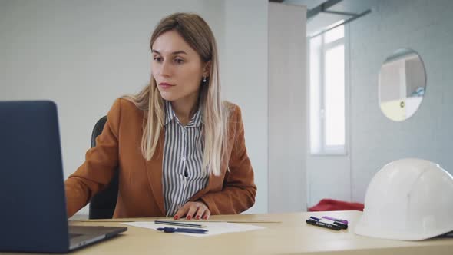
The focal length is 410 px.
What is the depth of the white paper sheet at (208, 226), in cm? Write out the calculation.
Endpoints: (129, 225), (264, 227)
True size ≈ 33.1 cm
Size in the image = √((264 - 129)² + (227 - 225)²) = 135 px
Distance from the camera = focal length · true size / size in the image = 410 · 33.1 / 135 = 100.5 cm
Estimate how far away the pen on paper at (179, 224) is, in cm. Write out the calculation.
Endpoints: (153, 221), (205, 226)
True size ≈ 13.0 cm
Size in the image = √((205 - 153)² + (226 - 221)²) = 52 px
Distance from the camera = focal length · true size / size in the image = 410 · 13.0 / 52 = 102.5 cm
